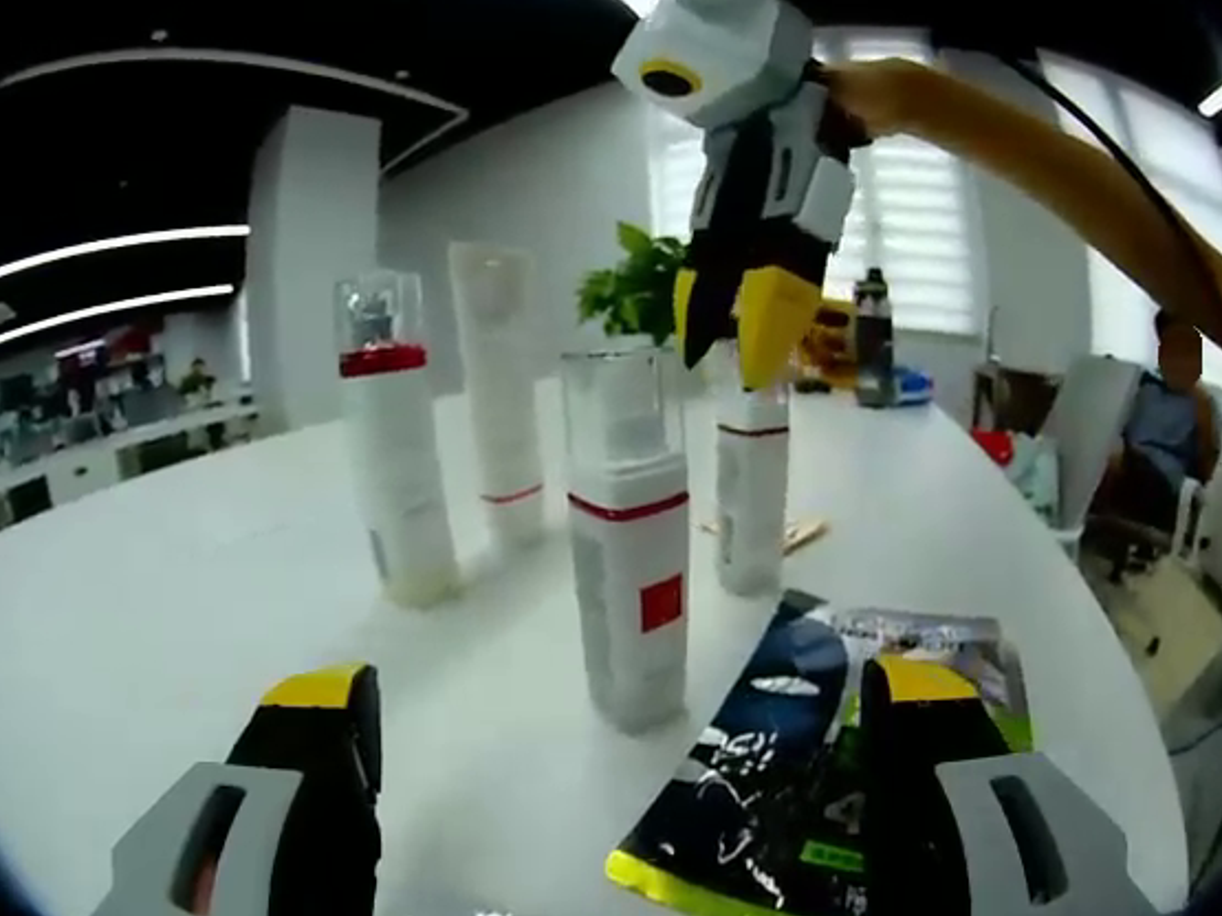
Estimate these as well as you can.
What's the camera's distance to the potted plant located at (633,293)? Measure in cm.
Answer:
89.5 centimeters
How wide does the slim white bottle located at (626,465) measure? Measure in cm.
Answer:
3.2 centimeters
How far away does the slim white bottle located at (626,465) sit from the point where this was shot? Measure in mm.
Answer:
117 millimeters
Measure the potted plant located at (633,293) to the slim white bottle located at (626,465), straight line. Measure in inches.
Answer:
33.3 inches
